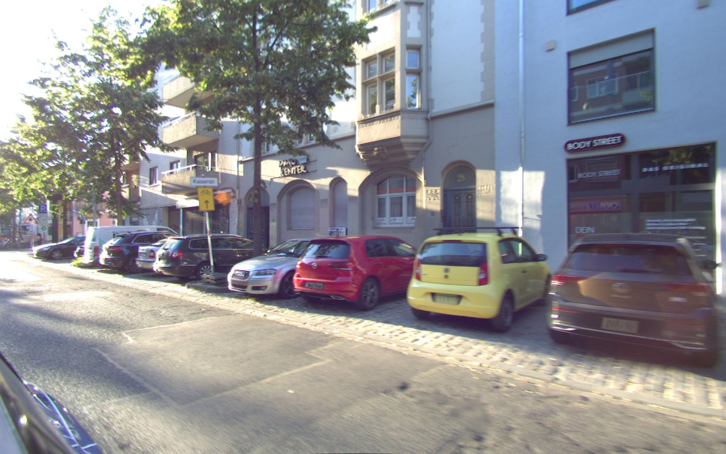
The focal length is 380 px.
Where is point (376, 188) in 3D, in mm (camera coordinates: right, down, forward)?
(775, -1470, 15307)

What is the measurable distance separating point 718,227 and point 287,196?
15528mm

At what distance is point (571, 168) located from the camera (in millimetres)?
10461

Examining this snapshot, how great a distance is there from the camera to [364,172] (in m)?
15.1

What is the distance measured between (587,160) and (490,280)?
656 cm

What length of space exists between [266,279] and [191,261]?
4471 mm

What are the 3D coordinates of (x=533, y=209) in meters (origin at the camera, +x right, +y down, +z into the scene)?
(5.12, -0.47, 10.96)

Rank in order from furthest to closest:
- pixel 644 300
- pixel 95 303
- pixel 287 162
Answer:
1. pixel 287 162
2. pixel 95 303
3. pixel 644 300

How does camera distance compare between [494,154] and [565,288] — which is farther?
[494,154]

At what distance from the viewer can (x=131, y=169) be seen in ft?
107

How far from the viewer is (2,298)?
931cm

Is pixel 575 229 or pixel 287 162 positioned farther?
pixel 287 162

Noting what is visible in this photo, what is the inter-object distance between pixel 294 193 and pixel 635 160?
13.6 meters

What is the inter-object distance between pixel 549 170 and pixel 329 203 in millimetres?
8881

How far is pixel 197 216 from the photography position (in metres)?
24.0

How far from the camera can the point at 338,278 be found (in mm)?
7013

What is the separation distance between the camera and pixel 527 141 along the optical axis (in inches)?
438

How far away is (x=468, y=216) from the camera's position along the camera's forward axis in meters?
12.5

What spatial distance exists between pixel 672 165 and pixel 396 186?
8518mm

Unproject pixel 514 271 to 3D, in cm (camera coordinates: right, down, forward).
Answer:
(243, 69, 584)

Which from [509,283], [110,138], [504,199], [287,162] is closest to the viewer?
[509,283]

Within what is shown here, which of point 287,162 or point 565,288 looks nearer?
point 565,288

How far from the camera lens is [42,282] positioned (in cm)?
1320
